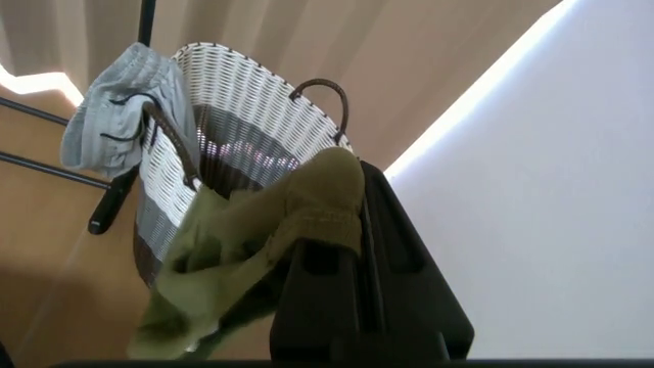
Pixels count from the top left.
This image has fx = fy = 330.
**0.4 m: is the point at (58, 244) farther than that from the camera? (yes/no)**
yes

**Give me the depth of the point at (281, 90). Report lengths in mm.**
700 mm

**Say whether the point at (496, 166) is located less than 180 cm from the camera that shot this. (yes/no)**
yes

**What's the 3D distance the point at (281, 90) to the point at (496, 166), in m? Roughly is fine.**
0.55 m

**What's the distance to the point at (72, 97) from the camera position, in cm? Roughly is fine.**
87 cm

